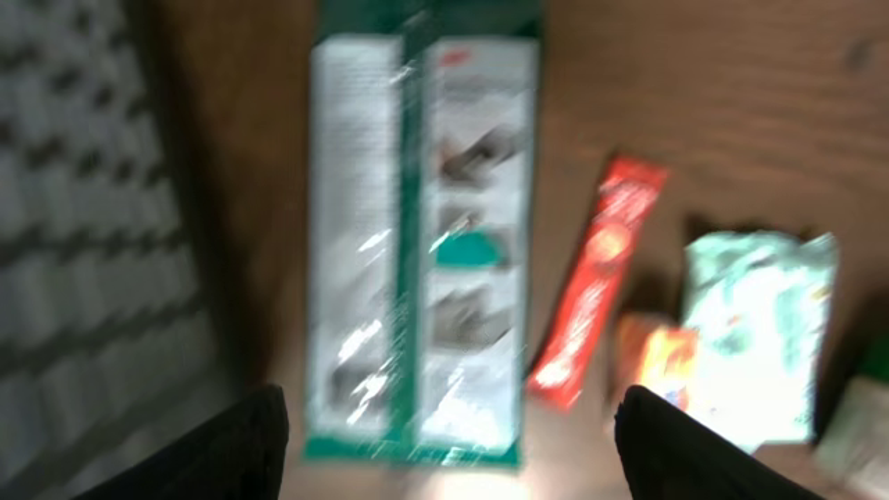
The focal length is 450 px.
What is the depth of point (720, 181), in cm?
27.3
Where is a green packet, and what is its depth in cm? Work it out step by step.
Position in the image: (424, 63)
Opposite edges: (311, 224), (526, 234)
Span in pixels = sqrt((526 - 311)^2 + (234 - 224)^2) = 215 px
Actual span: about 13.0 cm
Depth = focal length * actual span / span in pixels = 450 * 13.0 / 215 = 27.2 cm
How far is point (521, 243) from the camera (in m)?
0.27
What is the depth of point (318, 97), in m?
0.27
